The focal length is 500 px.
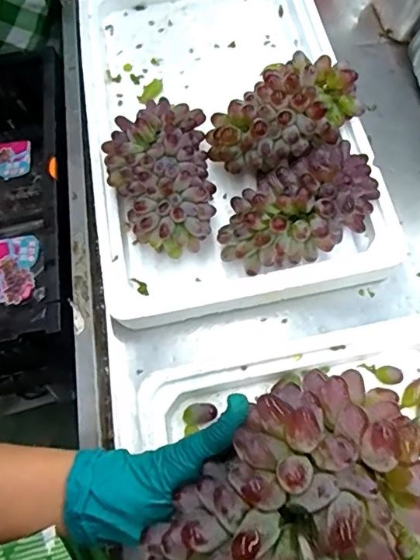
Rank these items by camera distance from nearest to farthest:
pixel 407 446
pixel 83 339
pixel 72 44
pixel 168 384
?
pixel 407 446, pixel 168 384, pixel 83 339, pixel 72 44

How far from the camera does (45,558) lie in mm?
275

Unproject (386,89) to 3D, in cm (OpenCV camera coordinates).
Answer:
(23.1, -24.9, 61.3)

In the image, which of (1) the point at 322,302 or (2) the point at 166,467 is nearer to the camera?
(2) the point at 166,467

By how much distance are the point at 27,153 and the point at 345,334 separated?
547 mm

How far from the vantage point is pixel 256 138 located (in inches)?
19.59

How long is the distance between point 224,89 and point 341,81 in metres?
0.180

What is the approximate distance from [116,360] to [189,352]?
7.5 centimetres

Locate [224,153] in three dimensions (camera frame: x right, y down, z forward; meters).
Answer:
(0.016, -0.135, 0.512)

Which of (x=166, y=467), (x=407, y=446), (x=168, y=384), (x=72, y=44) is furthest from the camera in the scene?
(x=72, y=44)

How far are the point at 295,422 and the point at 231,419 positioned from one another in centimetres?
5.4

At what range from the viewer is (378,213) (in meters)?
0.507

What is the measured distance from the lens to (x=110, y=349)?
53.3 cm

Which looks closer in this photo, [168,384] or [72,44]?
[168,384]

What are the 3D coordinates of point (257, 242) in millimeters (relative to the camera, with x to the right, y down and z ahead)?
(46, -37, 472)

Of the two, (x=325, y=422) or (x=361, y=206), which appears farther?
(x=361, y=206)

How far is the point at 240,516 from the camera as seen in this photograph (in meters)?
0.282

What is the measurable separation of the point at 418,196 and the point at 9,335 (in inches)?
18.50

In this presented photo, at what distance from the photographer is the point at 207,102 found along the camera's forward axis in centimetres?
62.4

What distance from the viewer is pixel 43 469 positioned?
36.2cm

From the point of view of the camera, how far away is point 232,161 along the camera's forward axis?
52.0 centimetres

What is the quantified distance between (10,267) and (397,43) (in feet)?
2.025

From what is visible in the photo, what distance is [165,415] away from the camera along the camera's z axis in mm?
470
